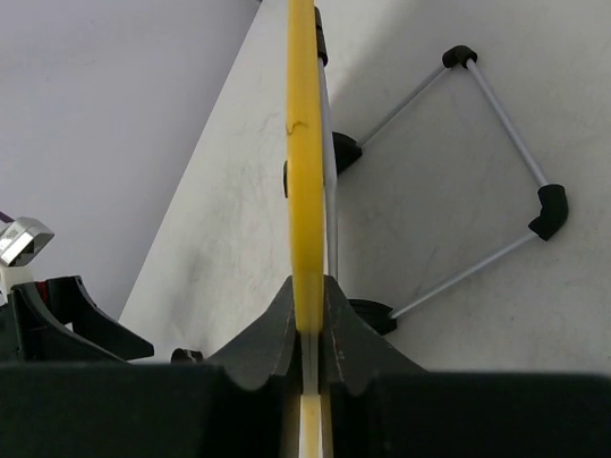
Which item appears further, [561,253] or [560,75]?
[560,75]

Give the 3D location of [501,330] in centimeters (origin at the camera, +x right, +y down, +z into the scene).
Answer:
(9.1, 4.7, 20.3)

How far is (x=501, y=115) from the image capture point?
0.803ft

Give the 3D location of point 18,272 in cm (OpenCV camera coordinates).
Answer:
(-25.3, 3.9, 39.1)

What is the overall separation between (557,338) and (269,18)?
25.71 inches

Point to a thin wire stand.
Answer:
(553, 209)

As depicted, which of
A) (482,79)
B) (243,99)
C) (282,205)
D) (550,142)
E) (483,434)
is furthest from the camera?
(243,99)

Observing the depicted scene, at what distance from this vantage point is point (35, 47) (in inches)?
26.10

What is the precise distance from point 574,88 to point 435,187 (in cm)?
8.8

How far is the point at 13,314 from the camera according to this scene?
37.3 centimetres

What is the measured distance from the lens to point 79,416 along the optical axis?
3.1cm

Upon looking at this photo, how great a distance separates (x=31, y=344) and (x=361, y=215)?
295 millimetres

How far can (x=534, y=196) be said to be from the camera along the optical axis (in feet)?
0.700

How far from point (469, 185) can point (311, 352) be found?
18.2 cm

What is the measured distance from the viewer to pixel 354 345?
0.087m

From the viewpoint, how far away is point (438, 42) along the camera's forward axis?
12.60 inches

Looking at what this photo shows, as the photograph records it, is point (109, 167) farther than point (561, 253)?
Yes

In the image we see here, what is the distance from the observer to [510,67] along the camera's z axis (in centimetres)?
25.5
